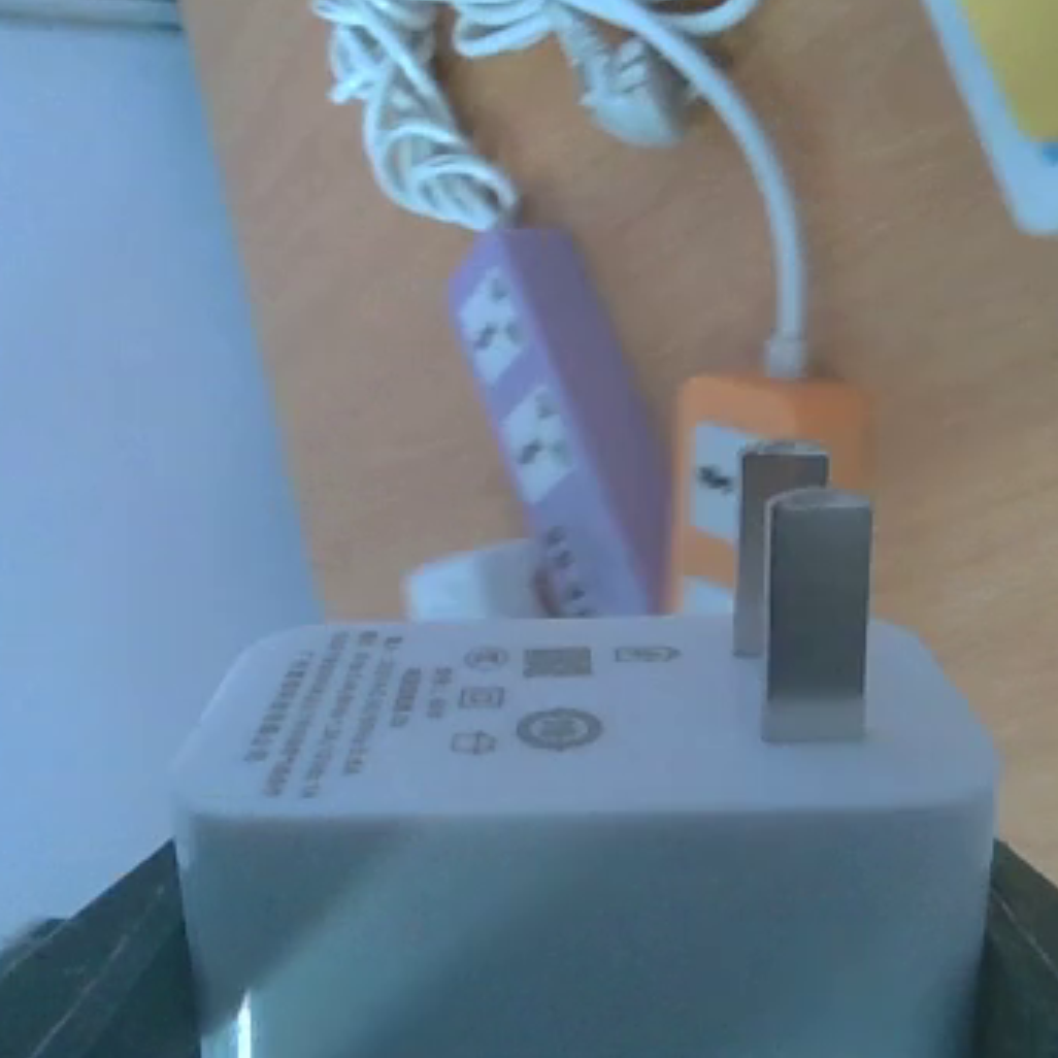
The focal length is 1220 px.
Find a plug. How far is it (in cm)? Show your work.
Location: (552, 941)
Opposite edges: (180, 853), (988, 853)
Size in the image = 988 - 180 = 808 px
True size ≈ 4.8 cm
Distance from the camera = focal length × true size / size in the image = 1220 × 4.8 / 808 = 7.2 cm
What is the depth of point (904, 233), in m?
0.34
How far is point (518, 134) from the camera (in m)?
0.48
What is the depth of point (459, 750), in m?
0.08
